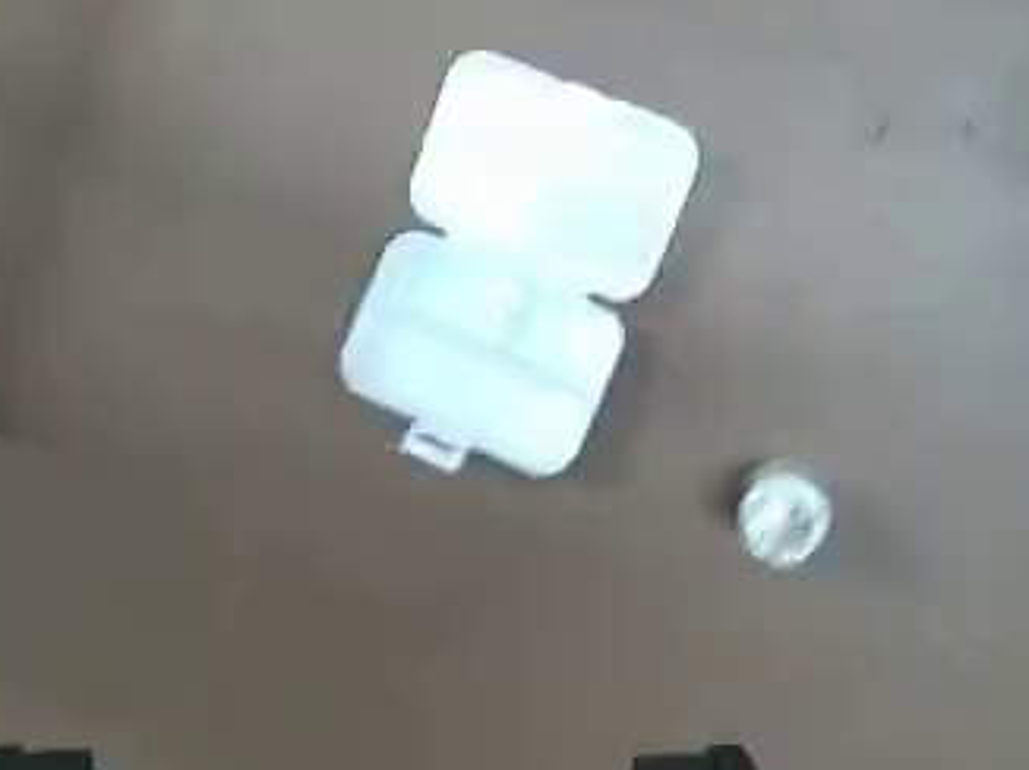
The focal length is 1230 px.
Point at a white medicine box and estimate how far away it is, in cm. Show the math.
Position in the image: (550, 187)
Edge pixels: (439, 468), (586, 88)
Span in pixels = √((586 − 439)² + (468 − 88)²) = 407 px
Real span ≈ 16.6 cm
Distance from the camera = focal length × real span / span in pixels = 1230 × 16.6 / 407 = 50.2 cm
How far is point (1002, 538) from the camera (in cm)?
49.7
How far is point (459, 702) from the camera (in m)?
0.56
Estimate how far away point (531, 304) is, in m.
0.52
